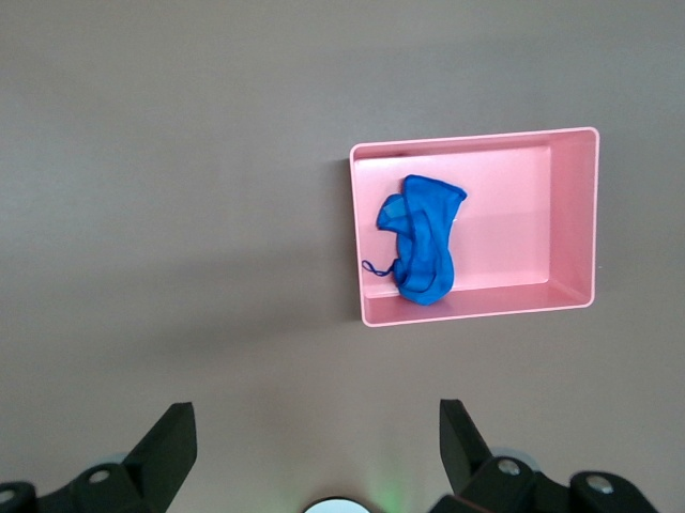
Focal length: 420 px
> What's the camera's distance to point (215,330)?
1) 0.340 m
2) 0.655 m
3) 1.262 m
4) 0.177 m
2)
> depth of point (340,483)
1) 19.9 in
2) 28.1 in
2)
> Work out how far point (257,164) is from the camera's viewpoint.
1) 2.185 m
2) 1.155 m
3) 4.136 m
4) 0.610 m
4)
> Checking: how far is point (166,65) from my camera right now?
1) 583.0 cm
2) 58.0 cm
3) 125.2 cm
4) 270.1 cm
2)
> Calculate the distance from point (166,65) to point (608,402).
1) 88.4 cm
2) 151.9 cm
1)
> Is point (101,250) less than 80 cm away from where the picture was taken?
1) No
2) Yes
2)
